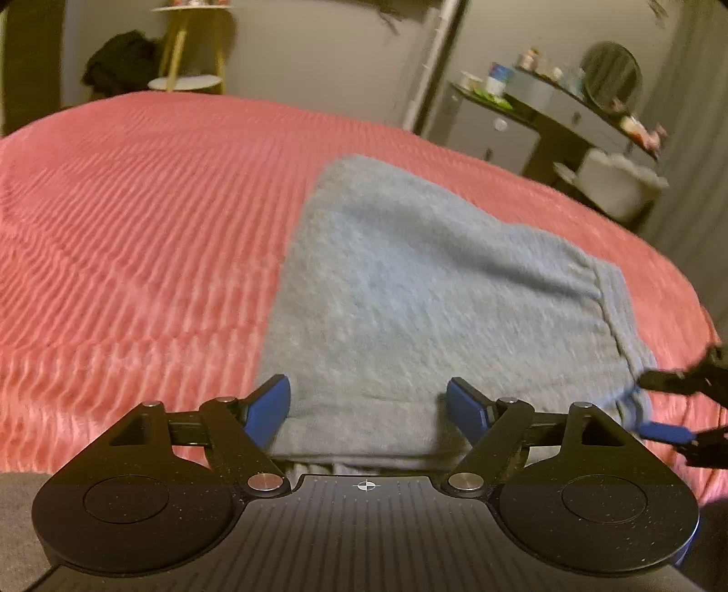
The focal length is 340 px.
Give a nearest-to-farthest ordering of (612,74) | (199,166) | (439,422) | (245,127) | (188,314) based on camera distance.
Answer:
(439,422) → (188,314) → (199,166) → (245,127) → (612,74)

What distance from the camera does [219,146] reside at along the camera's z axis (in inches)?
13.86

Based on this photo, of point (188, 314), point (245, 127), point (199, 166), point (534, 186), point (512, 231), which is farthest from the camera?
point (534, 186)

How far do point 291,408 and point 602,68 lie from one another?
7.082 feet

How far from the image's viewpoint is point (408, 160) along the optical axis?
458mm

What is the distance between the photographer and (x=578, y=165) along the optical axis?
1.364 m

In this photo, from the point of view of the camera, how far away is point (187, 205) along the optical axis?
0.265 m

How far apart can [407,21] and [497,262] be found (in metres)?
1.748

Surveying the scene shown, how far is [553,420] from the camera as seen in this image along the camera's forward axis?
8.6 cm

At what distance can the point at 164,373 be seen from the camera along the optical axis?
16.4cm

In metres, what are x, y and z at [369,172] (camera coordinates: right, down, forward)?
(0.000, -0.102, 0.250)

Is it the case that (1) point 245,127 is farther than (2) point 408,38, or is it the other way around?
(2) point 408,38

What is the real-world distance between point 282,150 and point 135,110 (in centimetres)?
30.4

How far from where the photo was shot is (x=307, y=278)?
0.641ft

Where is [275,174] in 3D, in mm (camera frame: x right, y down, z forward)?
(-100, -140, 337)

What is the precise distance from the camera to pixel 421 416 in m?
0.143

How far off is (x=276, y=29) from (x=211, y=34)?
356 millimetres

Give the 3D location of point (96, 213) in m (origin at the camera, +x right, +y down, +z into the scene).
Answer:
(-0.246, -0.082, 0.225)

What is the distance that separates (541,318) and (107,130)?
56.6cm

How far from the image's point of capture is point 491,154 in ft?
4.404

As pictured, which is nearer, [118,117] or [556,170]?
[118,117]

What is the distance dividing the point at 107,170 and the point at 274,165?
0.649 feet

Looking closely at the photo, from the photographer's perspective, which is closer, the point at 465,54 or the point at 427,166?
the point at 427,166
